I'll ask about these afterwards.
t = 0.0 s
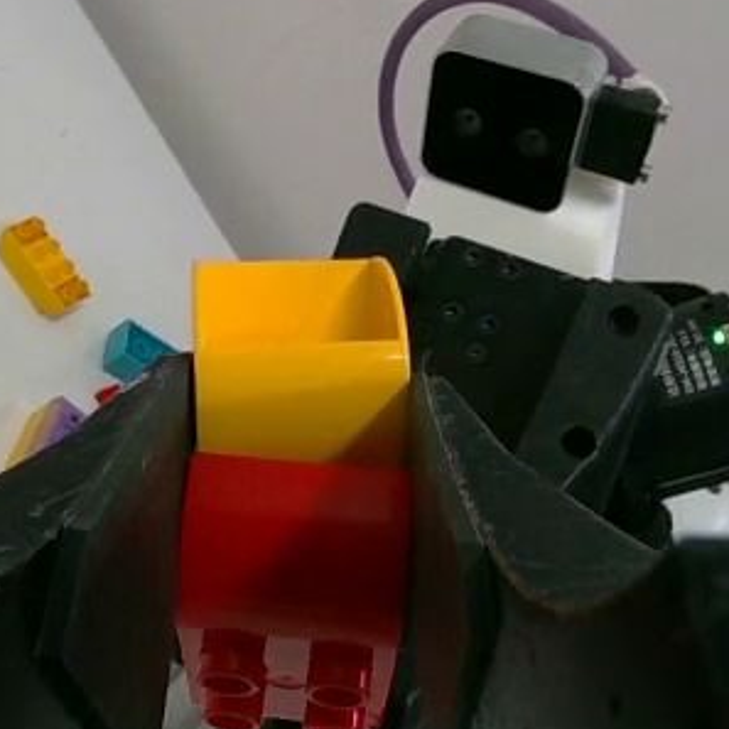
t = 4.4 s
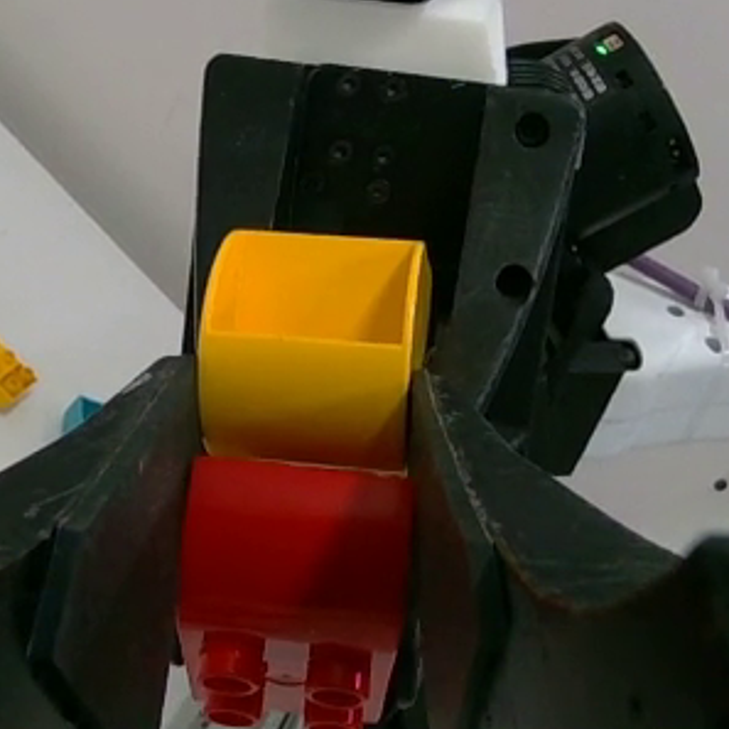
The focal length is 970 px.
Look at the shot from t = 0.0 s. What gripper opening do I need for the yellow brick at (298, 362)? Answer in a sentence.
I'd say 31 millimetres.
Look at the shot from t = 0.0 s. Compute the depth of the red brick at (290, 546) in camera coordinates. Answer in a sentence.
Its depth is about 134 millimetres.
